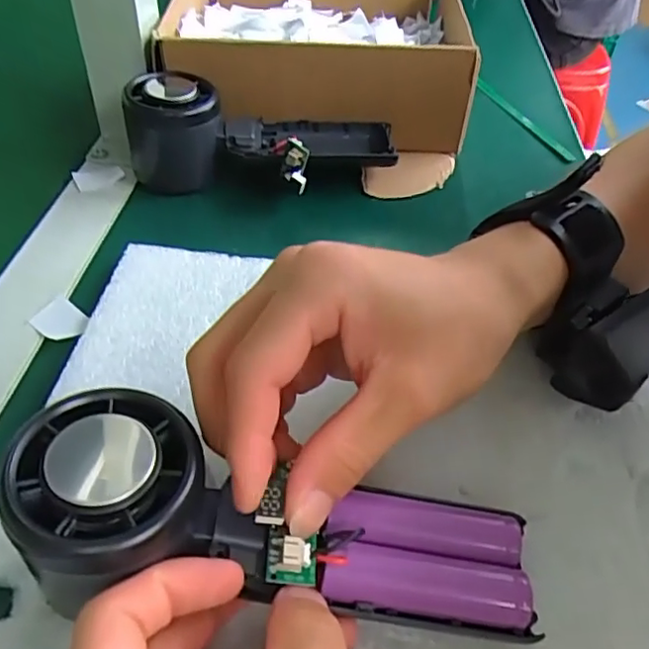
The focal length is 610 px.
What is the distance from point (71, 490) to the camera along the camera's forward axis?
165 mm

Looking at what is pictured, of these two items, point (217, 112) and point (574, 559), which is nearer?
point (574, 559)

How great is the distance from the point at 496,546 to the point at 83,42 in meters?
0.37

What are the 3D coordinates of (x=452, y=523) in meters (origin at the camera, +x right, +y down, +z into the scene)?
(0.043, 0.067, 0.203)

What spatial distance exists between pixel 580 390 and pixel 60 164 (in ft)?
1.88

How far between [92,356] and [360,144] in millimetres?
223

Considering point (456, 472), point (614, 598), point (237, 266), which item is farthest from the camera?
point (237, 266)

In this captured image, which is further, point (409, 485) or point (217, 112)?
point (217, 112)

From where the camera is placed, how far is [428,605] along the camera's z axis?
18.5 cm

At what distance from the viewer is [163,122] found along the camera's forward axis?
33.8 centimetres

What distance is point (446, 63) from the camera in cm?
38.4

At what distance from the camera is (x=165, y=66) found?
0.38 m

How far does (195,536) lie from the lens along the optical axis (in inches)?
7.23

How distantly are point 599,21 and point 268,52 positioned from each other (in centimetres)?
116.0

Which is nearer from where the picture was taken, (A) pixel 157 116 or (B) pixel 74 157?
(A) pixel 157 116

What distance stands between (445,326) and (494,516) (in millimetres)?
69

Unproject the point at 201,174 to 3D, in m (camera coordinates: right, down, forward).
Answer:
(-0.075, -0.091, 0.368)

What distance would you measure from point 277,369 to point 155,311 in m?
0.13

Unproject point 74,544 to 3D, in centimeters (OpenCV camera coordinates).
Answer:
(-6.4, 5.7, 15.6)

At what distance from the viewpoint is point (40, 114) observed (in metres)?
0.57

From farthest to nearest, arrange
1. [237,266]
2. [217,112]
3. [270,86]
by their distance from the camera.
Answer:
[270,86], [217,112], [237,266]

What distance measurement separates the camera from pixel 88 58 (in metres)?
0.38

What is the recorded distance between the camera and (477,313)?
0.20m
